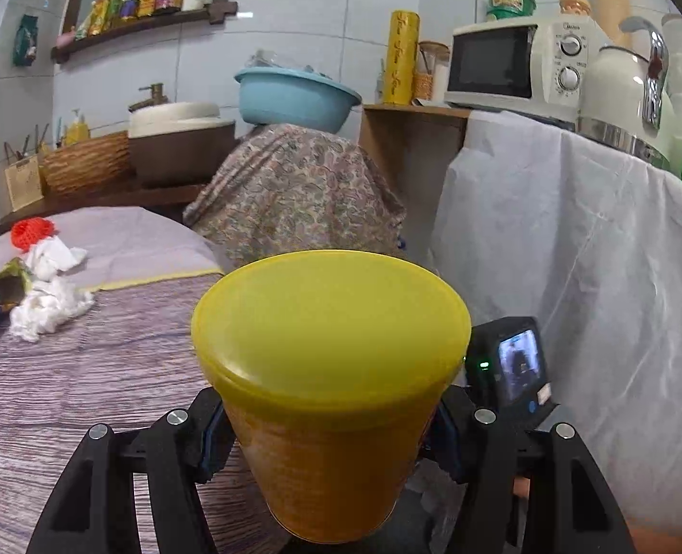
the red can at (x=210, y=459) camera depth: no red can in this image
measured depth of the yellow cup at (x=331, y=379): 2.3 inches
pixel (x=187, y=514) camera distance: 1.5 inches
